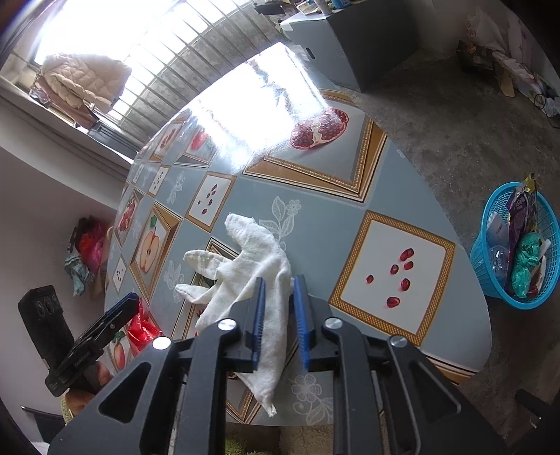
Q: Checking: how far is the spot at pixel (299, 355) from my camera right now in cm? Don't use digits.
A: thirteen centimetres
Q: Depth to the spot at pixel (137, 197), please. Answer in cm. Don't use digits.
A: forty-three centimetres
Q: Could you estimate how far the spot at pixel (113, 279) is from the camera in cm? Don't use digits.
A: thirty-six centimetres
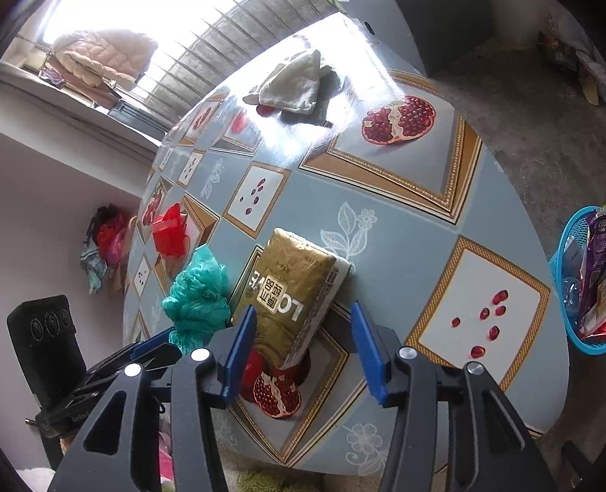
Q: Checking: how far is the spot at pixel (131, 131) from my camera right now in cm? Don't use digits.
A: ninety-five centimetres
Q: Depth to the spot at pixel (408, 200), please. Answer in cm. Don't use digits.
A: fourteen centimetres
Q: Could you estimate how far the spot at pixel (258, 399) is from the camera in cm? Don't use digits.
A: fifteen centimetres
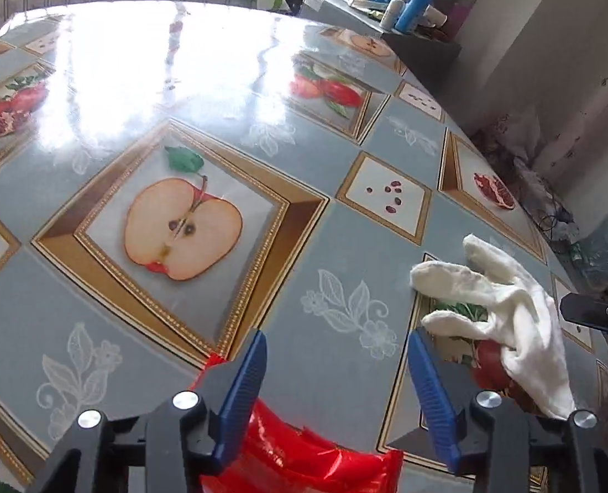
Q: Checking: how far is the spot at pixel (187, 242) from my camera right now in cm? Don't use digits.
A: seventeen centimetres
Q: Depth to the spot at pixel (394, 374), please. Answer in cm. Don't use digits.
A: sixteen centimetres
Q: Could you estimate how far the spot at pixel (232, 452) is from the camera in cm? Don't use digits.
A: seven centimetres
